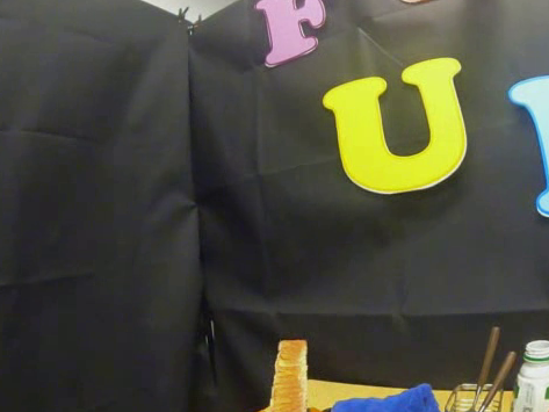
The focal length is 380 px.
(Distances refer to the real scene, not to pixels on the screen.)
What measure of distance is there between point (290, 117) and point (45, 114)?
60.7 cm

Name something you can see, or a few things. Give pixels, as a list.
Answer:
- bread slice [290,390]

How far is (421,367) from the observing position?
2.185 ft

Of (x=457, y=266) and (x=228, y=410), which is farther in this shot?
(x=228, y=410)

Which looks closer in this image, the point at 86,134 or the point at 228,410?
the point at 86,134

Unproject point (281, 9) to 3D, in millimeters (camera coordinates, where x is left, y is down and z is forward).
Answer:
(-12, -691, 1012)

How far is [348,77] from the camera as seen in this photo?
85.3cm

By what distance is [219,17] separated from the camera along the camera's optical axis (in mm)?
1168

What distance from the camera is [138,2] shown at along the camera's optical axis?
40.95 inches

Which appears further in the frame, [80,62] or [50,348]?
[80,62]

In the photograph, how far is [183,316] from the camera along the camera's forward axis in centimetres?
99.6

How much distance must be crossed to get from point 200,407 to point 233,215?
2.148 feet

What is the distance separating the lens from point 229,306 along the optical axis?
102.4cm

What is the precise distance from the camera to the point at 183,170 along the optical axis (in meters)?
1.106

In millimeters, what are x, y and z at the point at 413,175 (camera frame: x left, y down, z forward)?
(-277, -76, 729)

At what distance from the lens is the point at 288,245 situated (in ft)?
2.989

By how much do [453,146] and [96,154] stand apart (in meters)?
0.811

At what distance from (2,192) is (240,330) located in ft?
2.410
